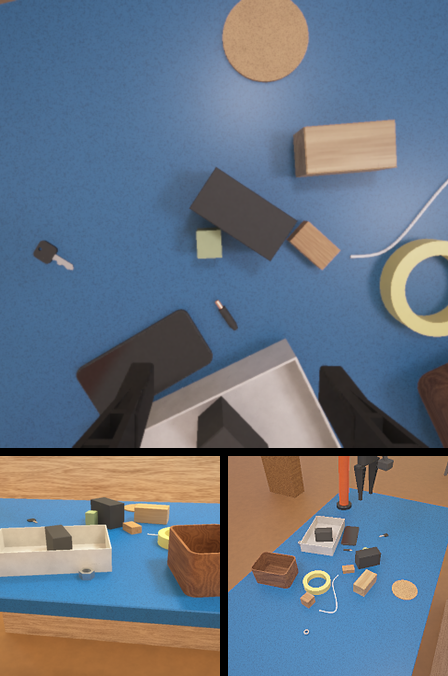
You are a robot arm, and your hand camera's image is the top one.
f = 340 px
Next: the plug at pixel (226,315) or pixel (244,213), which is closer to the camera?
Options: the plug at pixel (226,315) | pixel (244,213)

pixel (244,213)

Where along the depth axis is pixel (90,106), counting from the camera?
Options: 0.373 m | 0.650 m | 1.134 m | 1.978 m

0.373 m

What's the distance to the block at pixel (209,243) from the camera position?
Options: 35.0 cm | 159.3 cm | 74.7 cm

35.0 cm

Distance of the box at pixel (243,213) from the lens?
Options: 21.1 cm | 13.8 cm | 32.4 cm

32.4 cm

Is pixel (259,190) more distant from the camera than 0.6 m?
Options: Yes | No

No

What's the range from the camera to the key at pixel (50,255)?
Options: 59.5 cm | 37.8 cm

37.8 cm

